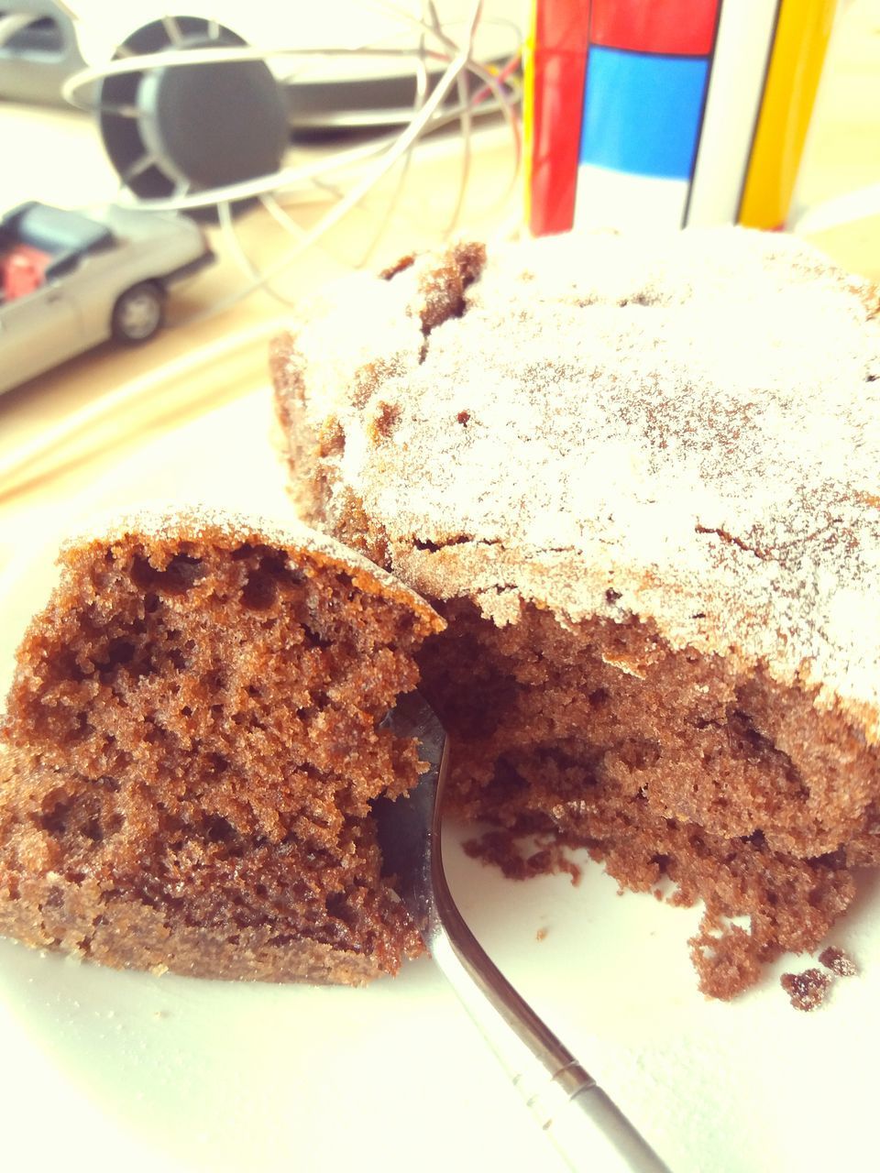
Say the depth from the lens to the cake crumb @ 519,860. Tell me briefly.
Roughly 0.124 m from the viewpoint.

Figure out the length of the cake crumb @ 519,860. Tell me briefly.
0.012 m or so.

